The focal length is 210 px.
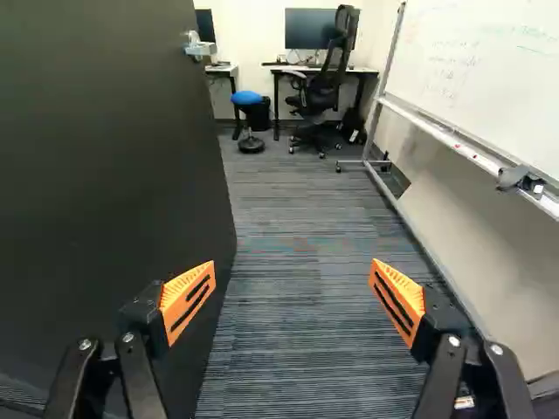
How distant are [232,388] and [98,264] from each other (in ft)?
2.50

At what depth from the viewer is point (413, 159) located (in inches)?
70.09

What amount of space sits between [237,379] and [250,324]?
0.22 m

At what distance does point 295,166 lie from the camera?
223.2 centimetres

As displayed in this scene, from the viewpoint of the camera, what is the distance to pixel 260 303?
3.505 feet

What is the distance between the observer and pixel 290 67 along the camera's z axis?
2455mm

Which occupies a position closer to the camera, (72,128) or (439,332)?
(439,332)

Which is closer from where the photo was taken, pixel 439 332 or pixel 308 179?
pixel 439 332

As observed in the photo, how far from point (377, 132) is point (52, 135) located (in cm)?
272.8

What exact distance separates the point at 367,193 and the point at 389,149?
2.346 feet

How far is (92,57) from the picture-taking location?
298 millimetres

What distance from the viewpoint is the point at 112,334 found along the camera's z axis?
35.7 centimetres

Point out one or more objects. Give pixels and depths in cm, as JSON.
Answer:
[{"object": "blue stool", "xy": [246, 97], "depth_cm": 209.5}, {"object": "desk", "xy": [366, 69], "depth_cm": 250.3}, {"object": "wheeled whiteboard", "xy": [489, 60], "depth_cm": 80.6}, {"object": "black office chair", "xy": [324, 86], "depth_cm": 203.5}]

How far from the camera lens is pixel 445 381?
85 mm

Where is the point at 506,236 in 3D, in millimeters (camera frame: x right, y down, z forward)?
(938, 72, 870)

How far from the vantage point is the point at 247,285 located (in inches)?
45.18

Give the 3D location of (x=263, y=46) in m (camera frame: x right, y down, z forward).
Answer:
(-0.294, -2.158, 2.577)

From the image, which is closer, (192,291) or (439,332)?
(439,332)
